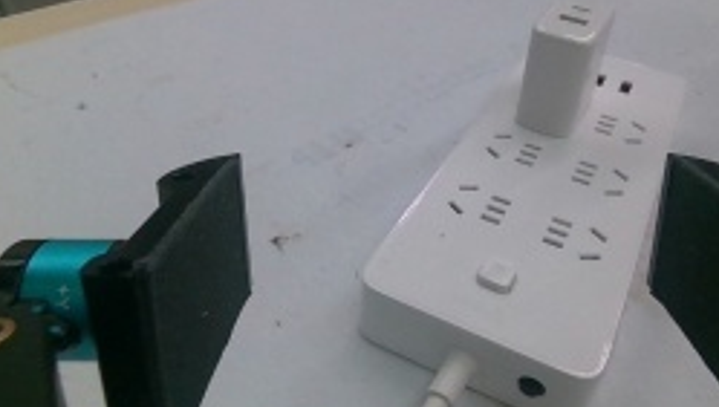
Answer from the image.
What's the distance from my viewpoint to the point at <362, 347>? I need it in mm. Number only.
234
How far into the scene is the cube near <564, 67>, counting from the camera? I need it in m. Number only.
0.263
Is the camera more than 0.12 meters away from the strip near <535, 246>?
Yes.
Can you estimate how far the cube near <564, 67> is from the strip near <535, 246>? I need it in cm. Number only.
8.4
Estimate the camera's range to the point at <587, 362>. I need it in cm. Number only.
19.4
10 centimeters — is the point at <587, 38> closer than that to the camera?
No.
